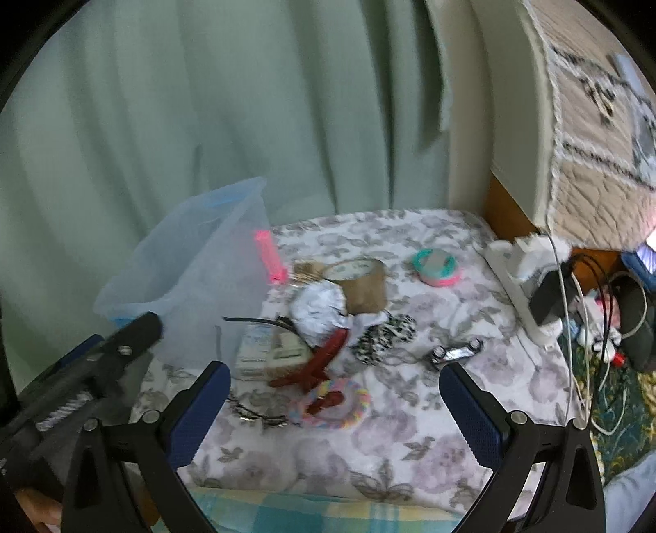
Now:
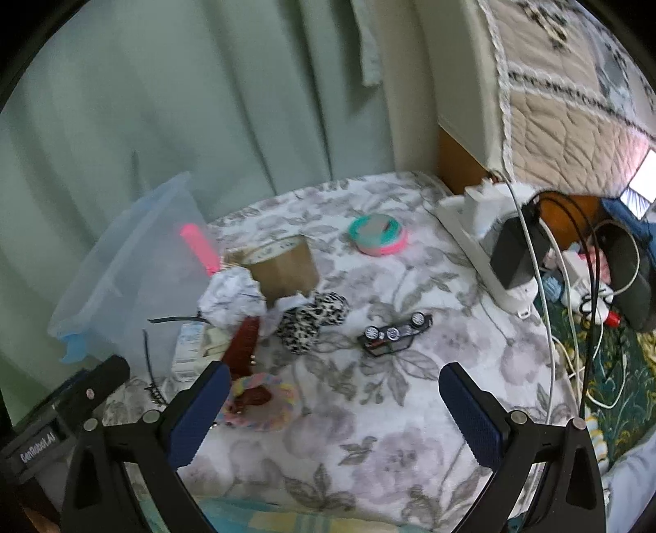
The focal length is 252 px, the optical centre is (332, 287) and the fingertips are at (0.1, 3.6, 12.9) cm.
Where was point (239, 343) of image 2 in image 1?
[328, 350]
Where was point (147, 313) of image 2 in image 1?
[215, 309]
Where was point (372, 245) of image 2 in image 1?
[433, 277]
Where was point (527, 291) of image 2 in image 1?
[554, 329]
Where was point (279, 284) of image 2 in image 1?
[357, 301]
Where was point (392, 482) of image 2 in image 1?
[444, 475]
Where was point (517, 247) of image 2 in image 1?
[551, 294]
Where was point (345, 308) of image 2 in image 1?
[415, 329]
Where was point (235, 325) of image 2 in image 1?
[323, 333]
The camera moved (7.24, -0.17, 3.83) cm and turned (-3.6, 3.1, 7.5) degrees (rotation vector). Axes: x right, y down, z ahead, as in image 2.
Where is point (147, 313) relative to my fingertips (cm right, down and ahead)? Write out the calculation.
Match in image 1: (215, 309)
Lens distortion: too large to triangulate
Estimated depth ≈ 23.7 cm
Right of the camera ≈ -21.7 cm
Down from the camera ≈ 2.9 cm
From the fingertips = (right, down, depth) − fingertips = (-21.7, 2.9, 23.7) − (0.1, 3.6, 12.9) = (-21.8, -0.7, 10.8) cm
Between the fingers? no
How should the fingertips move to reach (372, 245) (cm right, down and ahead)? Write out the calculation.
Match in image 1: (433, 277)
Lens distortion: too large to triangulate
Estimated depth ≈ 31.0 cm
Right of the camera ≈ 5.0 cm
Down from the camera ≈ -5.3 cm
From the fingertips = (right, down, depth) − fingertips = (5.0, -5.3, 31.0) − (0.1, 3.6, 12.9) = (4.9, -8.9, 18.1) cm
Between the fingers? no
